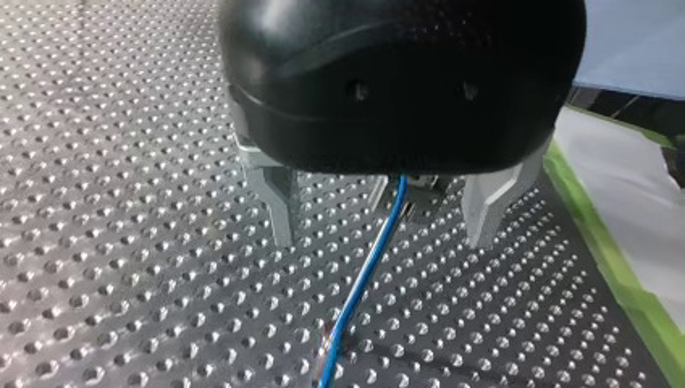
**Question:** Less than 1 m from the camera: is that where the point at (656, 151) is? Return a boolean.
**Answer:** true

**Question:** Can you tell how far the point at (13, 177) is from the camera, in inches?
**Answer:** 12.2 in

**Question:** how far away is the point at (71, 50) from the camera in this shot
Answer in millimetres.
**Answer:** 446 mm

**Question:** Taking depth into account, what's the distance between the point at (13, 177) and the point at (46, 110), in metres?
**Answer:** 0.083 m

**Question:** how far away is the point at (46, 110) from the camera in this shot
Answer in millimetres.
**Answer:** 370 mm

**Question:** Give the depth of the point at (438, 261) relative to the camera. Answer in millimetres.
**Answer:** 386 mm

